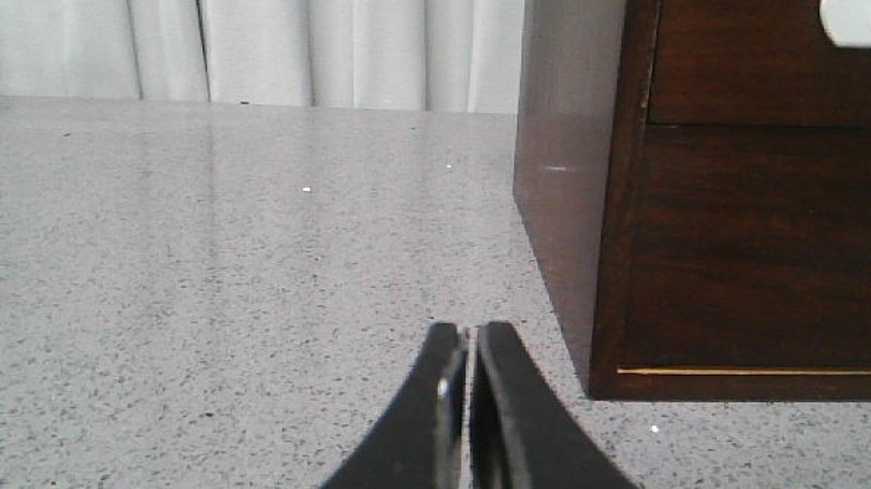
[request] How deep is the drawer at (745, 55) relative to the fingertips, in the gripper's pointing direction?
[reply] 156 millimetres
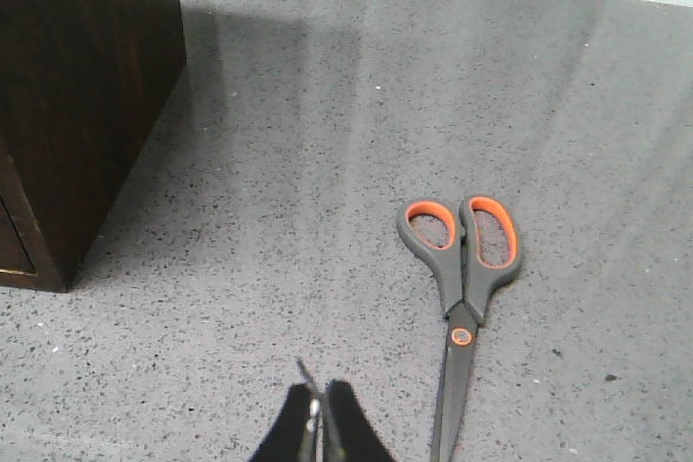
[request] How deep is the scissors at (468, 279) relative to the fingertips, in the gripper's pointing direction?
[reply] 212 millimetres
